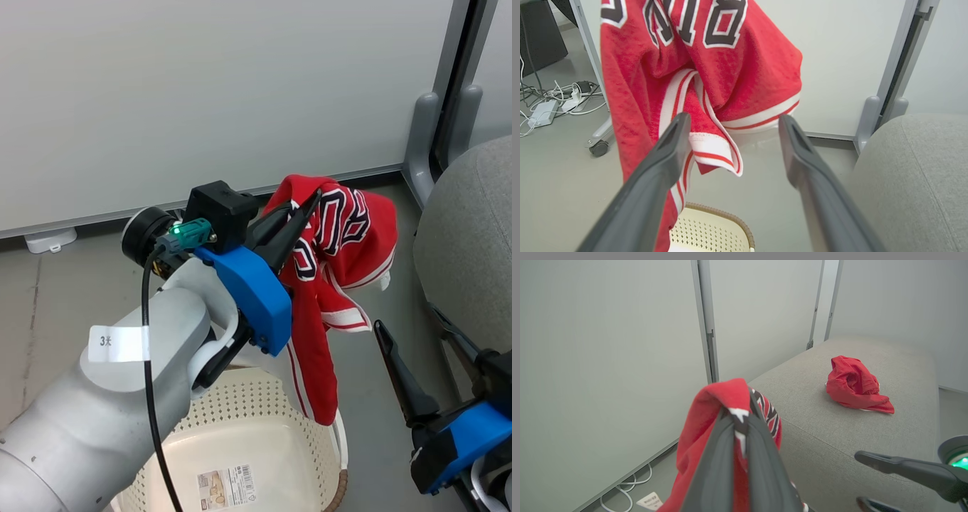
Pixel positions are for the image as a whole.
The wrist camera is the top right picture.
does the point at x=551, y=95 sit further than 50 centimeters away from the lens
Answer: yes
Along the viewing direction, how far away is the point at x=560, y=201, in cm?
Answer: 68.2 centimeters or so.
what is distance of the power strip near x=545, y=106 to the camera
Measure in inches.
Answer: That's 43.0 inches.
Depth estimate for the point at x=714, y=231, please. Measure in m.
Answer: About 0.510 meters from the camera.
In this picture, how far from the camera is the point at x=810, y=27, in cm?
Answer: It's 60.8 centimeters away.
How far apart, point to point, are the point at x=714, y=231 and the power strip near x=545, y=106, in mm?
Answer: approx 1176 millimeters
